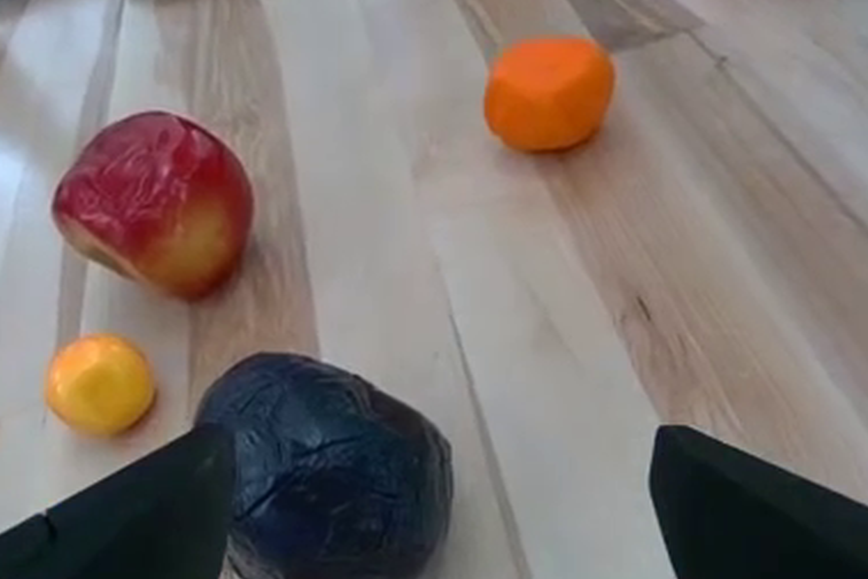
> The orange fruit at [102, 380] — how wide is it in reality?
About 3.1cm.
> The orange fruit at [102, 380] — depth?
About 22.4cm.
